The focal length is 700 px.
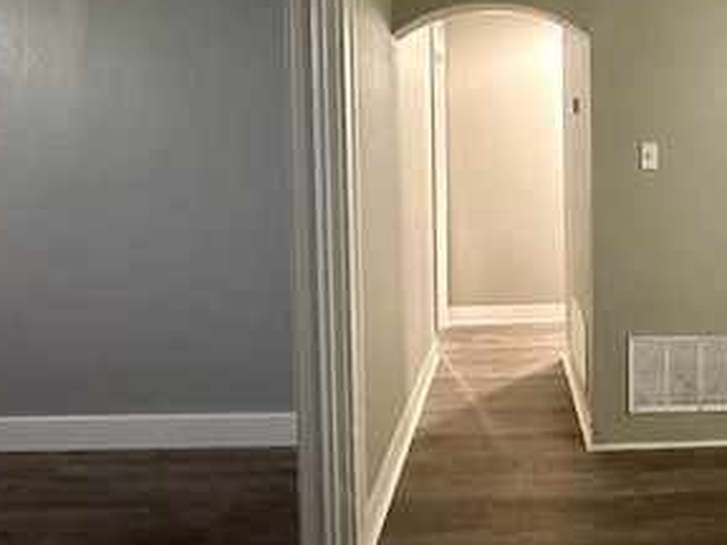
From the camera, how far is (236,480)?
308 centimetres

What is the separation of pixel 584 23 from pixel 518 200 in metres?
2.39

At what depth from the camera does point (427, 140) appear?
4093mm

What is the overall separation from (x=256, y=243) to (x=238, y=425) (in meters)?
0.79

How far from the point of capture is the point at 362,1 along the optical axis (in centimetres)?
223

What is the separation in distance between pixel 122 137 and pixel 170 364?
99cm

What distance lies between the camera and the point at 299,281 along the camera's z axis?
217 cm

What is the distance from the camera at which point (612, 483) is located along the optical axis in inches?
105

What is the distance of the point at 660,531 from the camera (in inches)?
91.6

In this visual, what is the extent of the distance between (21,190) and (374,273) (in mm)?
1708

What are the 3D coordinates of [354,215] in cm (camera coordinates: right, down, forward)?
(-1, -18, 215)

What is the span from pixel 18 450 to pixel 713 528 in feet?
9.33

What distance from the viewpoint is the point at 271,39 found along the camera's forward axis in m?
3.04

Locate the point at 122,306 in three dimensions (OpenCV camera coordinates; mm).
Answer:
(-969, 110, 3385)

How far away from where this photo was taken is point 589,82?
105 inches

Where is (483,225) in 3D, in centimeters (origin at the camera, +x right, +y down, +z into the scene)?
(89, -35, 505)

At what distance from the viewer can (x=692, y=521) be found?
2.35 m

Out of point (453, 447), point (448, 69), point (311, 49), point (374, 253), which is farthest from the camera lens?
point (448, 69)

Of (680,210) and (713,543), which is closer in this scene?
(713,543)

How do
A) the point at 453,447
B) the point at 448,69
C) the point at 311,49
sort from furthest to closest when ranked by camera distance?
the point at 448,69
the point at 453,447
the point at 311,49

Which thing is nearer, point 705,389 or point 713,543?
point 713,543

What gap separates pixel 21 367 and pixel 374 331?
1750mm

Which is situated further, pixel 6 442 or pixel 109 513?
pixel 6 442
